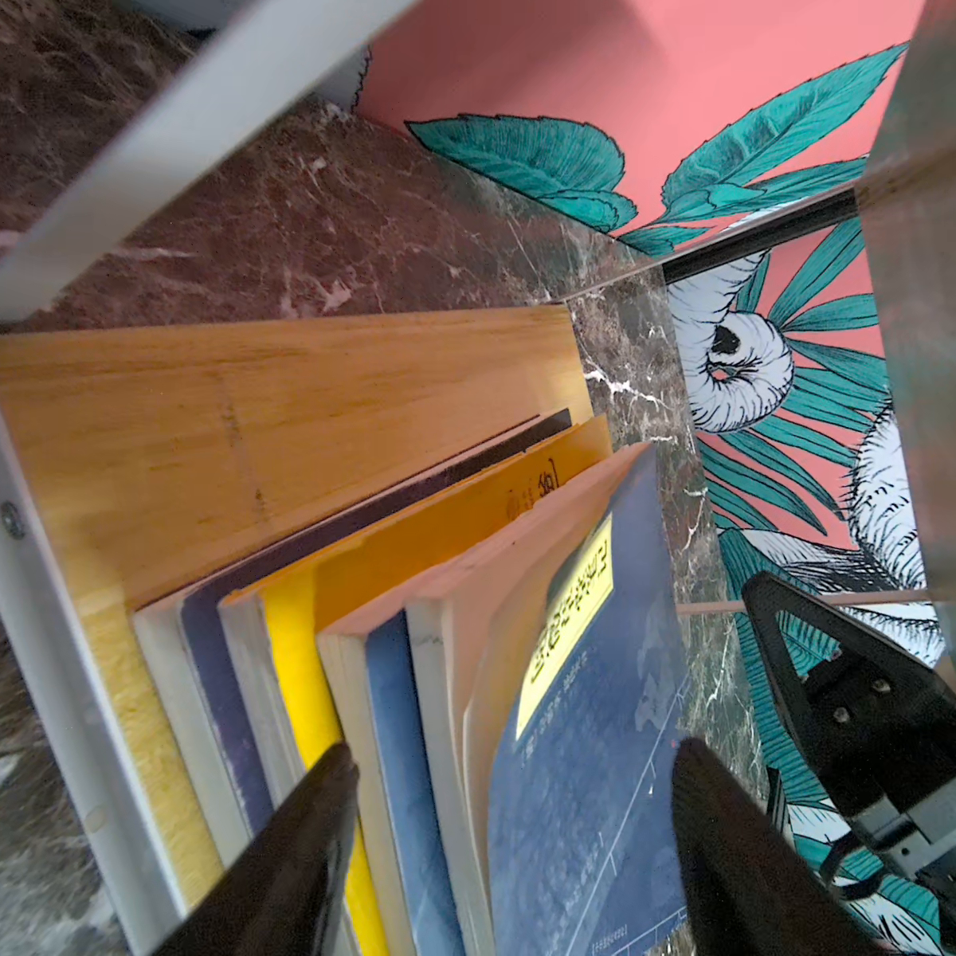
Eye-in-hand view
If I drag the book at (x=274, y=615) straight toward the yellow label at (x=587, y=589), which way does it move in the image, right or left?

Right.

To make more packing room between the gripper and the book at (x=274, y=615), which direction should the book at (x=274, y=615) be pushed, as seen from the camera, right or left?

Left.

